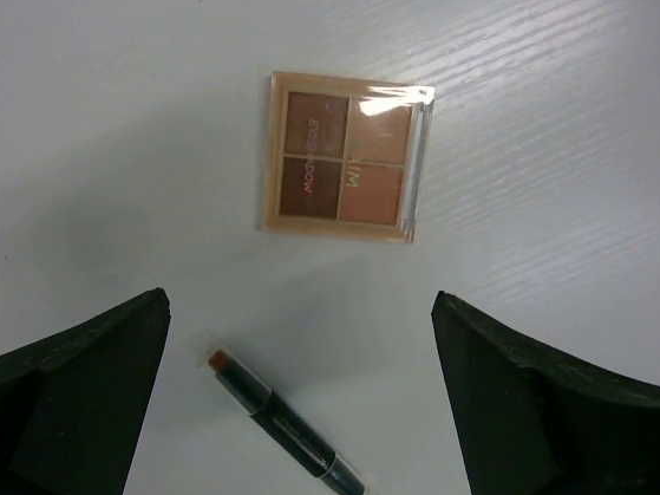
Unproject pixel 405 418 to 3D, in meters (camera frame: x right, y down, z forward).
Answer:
(0.039, 0.089, 0.241)

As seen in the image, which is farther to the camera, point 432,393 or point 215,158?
point 432,393

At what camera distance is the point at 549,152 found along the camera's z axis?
0.207 metres

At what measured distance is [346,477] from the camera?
0.785 feet

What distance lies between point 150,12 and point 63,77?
0.047 metres

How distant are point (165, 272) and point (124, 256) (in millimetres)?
20

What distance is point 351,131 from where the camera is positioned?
0.198 m

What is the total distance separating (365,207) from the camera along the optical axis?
208mm

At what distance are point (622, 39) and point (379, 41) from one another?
10.3 centimetres

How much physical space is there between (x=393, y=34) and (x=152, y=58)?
0.102m

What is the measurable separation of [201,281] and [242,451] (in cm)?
9.6

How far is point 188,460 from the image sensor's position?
244 millimetres

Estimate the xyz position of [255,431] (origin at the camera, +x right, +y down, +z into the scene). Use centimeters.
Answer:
(-3.9, 9.6, 24.1)

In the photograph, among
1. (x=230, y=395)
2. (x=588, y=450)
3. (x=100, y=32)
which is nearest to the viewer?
(x=588, y=450)

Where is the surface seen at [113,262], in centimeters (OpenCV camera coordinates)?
(-10.2, 0.7, 21.5)

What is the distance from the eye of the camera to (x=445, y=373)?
5.43 inches

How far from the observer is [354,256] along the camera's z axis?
0.217 meters

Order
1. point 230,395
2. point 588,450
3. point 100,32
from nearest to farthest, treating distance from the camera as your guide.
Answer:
point 588,450 → point 100,32 → point 230,395

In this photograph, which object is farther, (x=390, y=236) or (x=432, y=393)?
(x=432, y=393)

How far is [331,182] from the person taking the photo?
20.4 cm

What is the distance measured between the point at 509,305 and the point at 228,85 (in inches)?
6.50

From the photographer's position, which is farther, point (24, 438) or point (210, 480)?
point (210, 480)

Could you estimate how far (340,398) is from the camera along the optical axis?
23.7 cm
